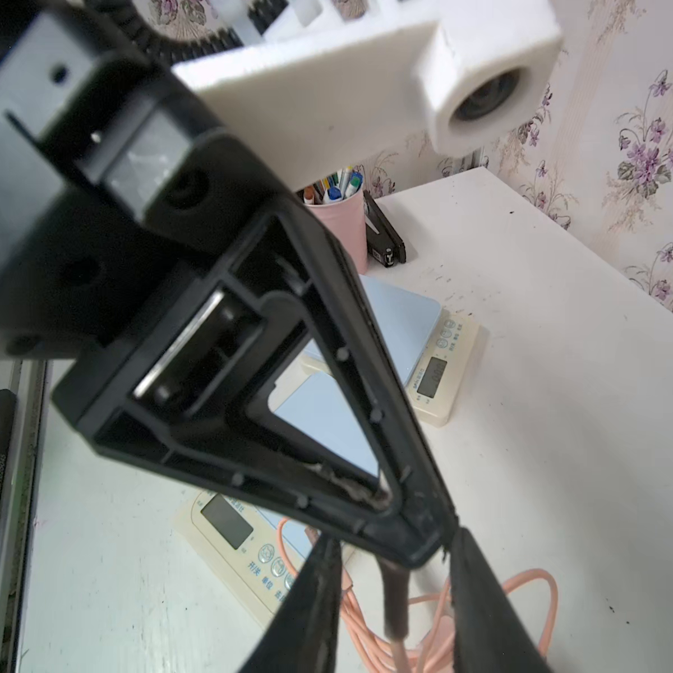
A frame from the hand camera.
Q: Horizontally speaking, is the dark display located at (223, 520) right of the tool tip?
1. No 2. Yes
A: 1. No
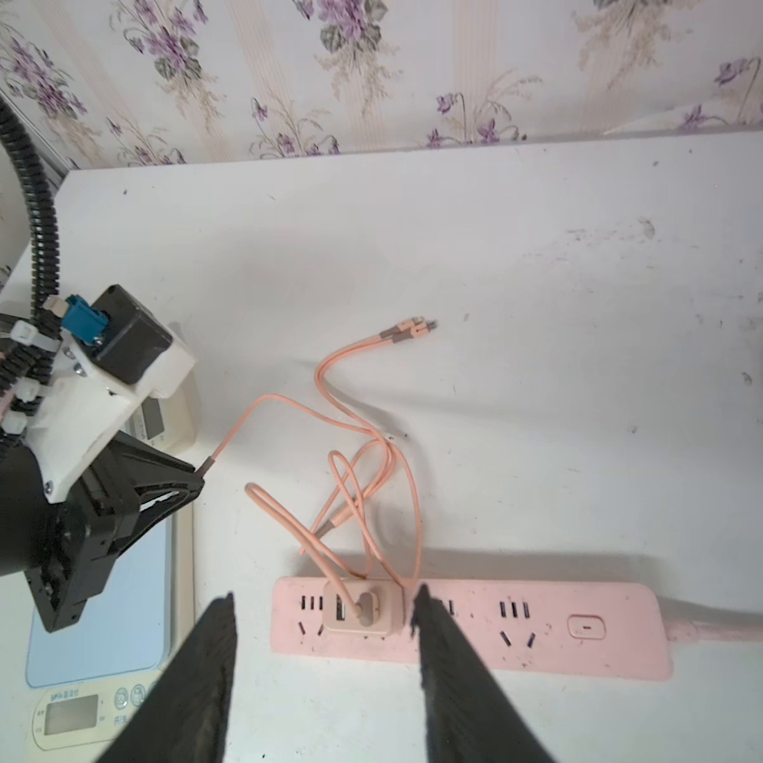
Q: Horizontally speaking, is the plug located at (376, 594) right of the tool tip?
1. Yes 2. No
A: 1. Yes
